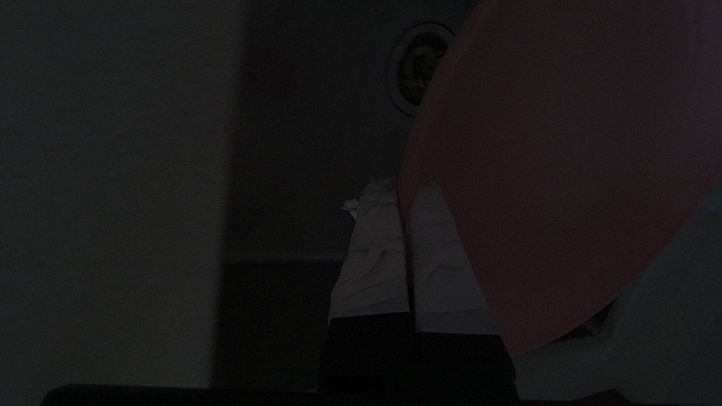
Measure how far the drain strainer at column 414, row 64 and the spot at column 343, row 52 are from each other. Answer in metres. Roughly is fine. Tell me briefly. It comes to 0.10 m.
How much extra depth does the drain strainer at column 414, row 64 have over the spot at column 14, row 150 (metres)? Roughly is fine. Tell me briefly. That's about 0.31 m.
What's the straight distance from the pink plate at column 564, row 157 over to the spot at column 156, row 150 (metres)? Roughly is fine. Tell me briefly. 0.20 m or so.
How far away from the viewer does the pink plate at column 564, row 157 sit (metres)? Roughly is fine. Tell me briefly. About 0.18 m.
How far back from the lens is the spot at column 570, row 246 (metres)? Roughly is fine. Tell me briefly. Somewhere near 0.21 m.
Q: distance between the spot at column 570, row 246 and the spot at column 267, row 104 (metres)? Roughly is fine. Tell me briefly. 0.33 m
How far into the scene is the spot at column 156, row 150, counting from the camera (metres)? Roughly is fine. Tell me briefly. Maybe 0.18 m.
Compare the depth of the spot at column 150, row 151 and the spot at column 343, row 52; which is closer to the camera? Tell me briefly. The spot at column 150, row 151, I think.
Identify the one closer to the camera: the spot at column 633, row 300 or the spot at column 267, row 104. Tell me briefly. Going with the spot at column 267, row 104.
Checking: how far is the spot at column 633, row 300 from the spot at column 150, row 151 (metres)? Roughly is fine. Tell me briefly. About 0.58 m.
